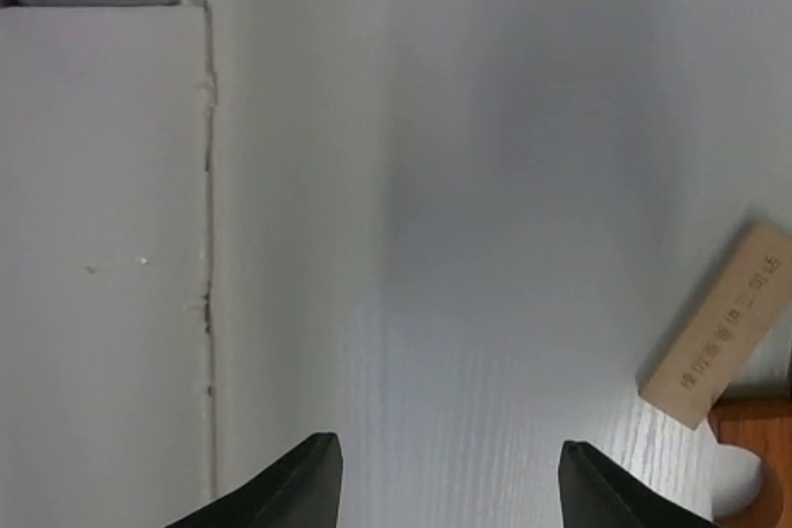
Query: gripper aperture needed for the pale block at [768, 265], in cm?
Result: Something like 2.4 cm.
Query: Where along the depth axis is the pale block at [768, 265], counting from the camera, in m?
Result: Somewhere near 0.232 m.
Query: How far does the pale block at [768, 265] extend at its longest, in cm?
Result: Around 7.4 cm long.
